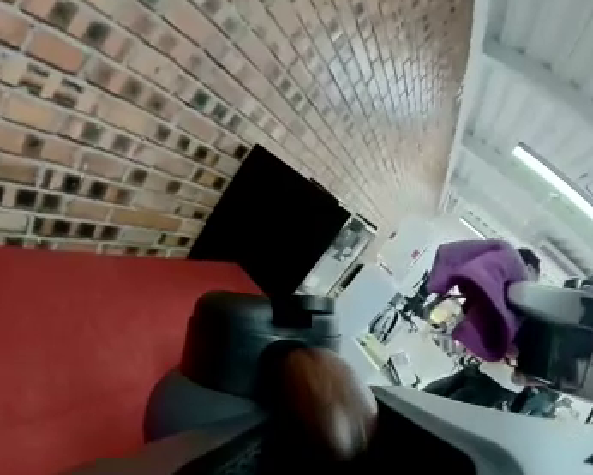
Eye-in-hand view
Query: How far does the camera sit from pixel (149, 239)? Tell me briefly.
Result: Estimated at 77.5cm.
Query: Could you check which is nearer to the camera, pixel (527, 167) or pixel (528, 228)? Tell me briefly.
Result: Pixel (527, 167) is closer to the camera.
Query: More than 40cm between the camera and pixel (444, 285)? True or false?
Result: False.
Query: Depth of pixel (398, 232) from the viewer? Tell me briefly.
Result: About 167.4cm from the camera.
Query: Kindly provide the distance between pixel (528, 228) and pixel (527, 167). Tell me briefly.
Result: 184.3cm or so.
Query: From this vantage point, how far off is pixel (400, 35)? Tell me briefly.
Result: Roughly 89.2cm from the viewpoint.
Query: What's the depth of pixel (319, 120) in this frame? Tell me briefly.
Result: Pixel (319, 120) sits about 97.3cm away.
